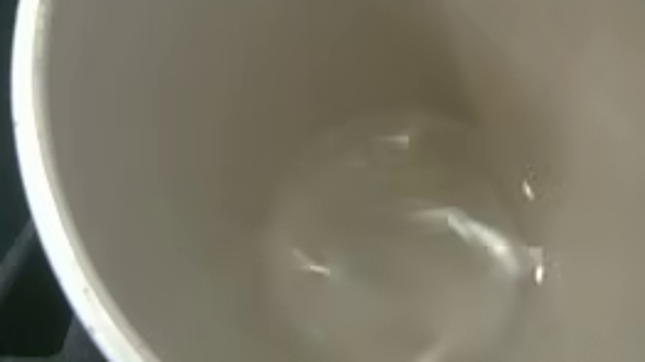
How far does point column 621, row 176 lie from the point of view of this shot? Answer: about 4.7 in
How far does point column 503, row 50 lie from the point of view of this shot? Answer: about 5.1 in
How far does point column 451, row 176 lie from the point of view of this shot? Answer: about 6.1 in
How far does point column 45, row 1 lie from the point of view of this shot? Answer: about 2.8 in
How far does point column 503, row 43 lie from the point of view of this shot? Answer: about 5.0 in
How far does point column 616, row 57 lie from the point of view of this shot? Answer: about 4.4 in
